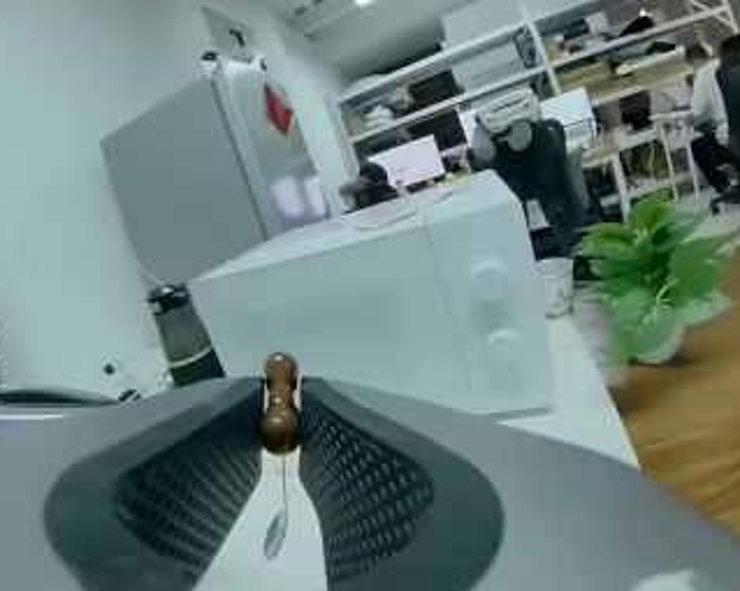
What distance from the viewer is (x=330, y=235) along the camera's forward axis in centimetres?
48.7

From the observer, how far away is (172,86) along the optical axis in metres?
1.20

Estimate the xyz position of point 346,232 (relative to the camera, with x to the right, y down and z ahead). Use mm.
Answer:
(-29, -82, 458)

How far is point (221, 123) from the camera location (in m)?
0.78

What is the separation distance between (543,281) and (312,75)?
3187mm

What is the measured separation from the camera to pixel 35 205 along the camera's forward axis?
2.263ft

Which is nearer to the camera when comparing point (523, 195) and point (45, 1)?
point (45, 1)

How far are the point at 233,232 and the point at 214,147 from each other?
24.2cm

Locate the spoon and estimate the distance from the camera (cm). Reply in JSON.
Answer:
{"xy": [279, 406], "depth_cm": 10.9}

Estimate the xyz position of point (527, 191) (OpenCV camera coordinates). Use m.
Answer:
(0.808, -0.489, 1.701)

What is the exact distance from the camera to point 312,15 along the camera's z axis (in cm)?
273.3

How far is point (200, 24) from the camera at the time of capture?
1180 mm

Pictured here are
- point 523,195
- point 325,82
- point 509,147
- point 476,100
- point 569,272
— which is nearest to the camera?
point 569,272

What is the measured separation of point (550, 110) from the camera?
2.09 m

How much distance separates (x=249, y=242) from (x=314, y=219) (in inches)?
12.82

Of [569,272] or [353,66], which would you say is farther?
[353,66]

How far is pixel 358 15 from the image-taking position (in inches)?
118.68

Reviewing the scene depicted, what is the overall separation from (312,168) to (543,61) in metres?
2.47
